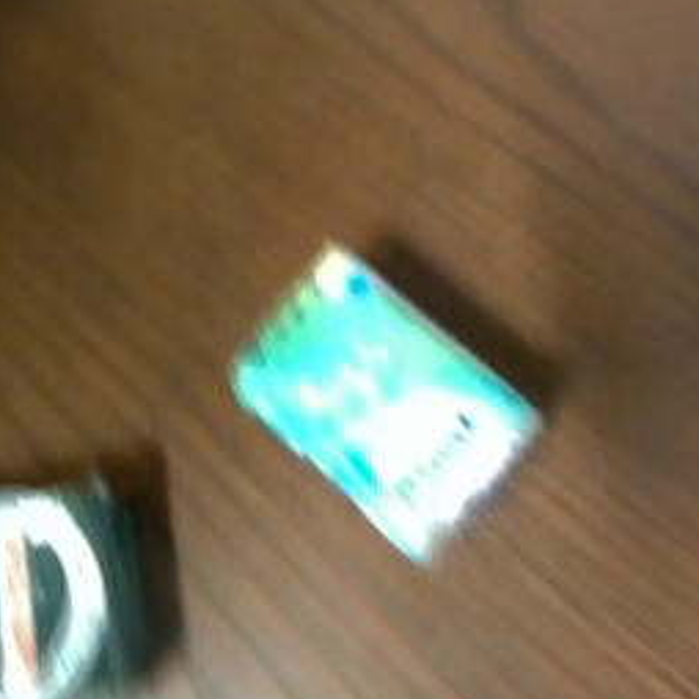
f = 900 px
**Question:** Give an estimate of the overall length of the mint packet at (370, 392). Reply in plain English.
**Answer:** 7.4 cm.

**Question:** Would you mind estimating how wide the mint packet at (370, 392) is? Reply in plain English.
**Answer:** Roughly 4.9 cm.

